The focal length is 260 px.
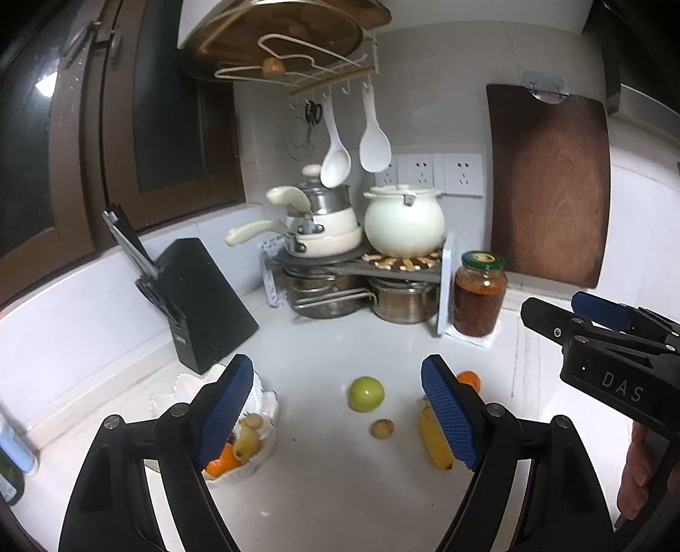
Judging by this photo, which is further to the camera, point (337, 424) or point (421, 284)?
point (421, 284)

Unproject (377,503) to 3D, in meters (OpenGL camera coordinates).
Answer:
(0.042, -0.226, -0.203)

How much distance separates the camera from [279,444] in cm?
28.7

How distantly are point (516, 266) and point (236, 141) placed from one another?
0.719 metres

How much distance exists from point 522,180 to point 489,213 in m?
0.108

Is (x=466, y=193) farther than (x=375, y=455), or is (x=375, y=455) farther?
(x=466, y=193)

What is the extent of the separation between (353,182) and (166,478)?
0.656m

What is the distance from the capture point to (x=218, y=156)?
1.771 feet

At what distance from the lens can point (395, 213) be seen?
0.434 meters

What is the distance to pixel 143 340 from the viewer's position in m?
0.409

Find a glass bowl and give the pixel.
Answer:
(265, 407)

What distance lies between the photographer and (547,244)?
38.6 cm

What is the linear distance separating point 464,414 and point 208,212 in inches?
24.76

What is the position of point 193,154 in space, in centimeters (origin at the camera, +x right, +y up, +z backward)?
(-33.7, 31.5, -48.7)

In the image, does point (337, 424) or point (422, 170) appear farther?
point (422, 170)

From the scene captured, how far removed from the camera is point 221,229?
0.529 meters

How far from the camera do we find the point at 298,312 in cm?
59.1

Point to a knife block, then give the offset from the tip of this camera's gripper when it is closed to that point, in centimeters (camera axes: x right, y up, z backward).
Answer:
[204,301], offset (-22.7, 1.2, -27.6)

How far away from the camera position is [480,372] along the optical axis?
357mm
